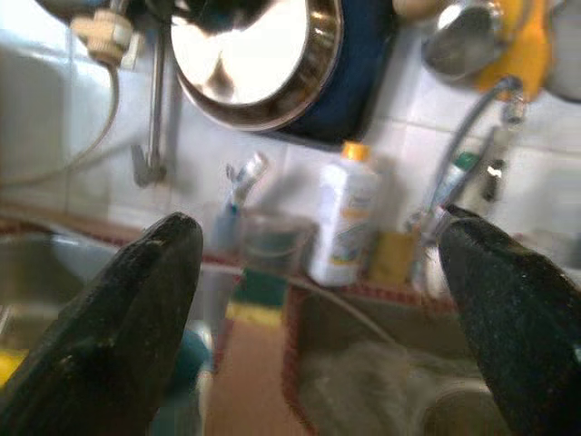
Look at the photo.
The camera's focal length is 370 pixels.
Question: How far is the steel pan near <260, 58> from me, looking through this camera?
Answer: approx. 0.519 m

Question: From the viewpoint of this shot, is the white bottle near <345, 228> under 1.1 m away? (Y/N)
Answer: Y

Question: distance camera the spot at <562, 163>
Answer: approx. 0.615 m

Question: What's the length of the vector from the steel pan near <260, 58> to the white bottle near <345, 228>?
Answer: approx. 0.279 m

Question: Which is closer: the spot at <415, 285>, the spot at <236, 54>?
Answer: the spot at <236, 54>

